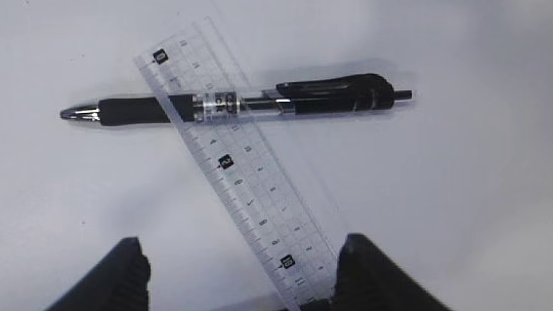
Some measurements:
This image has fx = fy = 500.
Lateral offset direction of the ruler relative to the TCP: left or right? left
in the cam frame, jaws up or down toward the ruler up
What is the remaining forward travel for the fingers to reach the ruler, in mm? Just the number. 103
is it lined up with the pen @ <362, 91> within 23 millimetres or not no
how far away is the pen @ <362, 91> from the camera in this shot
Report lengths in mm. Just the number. 215
